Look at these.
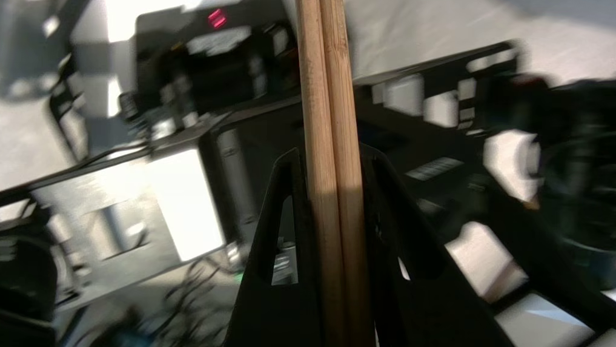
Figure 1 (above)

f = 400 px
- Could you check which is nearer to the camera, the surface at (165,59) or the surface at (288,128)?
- The surface at (288,128).
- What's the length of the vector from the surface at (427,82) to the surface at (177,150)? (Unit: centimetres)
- 31.8 cm.
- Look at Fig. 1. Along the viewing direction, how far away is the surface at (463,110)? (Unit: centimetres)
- 55.5 cm.
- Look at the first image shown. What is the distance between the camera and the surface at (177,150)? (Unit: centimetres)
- 40.1 cm.
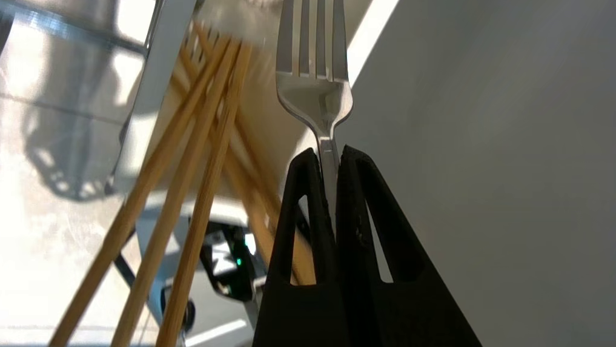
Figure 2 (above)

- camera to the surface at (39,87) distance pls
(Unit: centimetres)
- 65.9 cm.
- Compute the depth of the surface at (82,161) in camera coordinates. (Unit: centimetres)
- 75.4 cm.
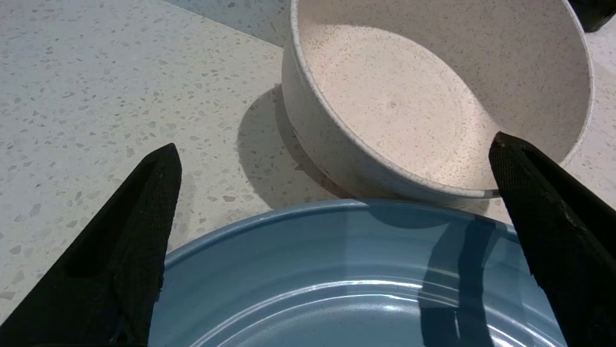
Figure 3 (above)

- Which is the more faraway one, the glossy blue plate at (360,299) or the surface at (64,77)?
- The surface at (64,77).
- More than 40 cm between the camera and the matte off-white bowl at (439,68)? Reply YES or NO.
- NO.
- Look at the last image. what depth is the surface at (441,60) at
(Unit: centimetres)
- 21.4 cm.
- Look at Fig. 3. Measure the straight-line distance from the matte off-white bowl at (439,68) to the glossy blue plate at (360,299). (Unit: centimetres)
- 13.9 cm.
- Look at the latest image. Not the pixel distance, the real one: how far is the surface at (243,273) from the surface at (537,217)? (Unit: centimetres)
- 8.4 cm.
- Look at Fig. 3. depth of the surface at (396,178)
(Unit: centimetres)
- 11.8 cm.
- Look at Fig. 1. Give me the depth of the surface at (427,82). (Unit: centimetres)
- 50.4 cm.
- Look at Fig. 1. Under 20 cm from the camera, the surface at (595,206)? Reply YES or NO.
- NO.
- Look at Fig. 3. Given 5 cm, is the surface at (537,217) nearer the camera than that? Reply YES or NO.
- NO.
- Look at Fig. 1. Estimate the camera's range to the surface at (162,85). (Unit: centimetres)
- 65.2 cm.
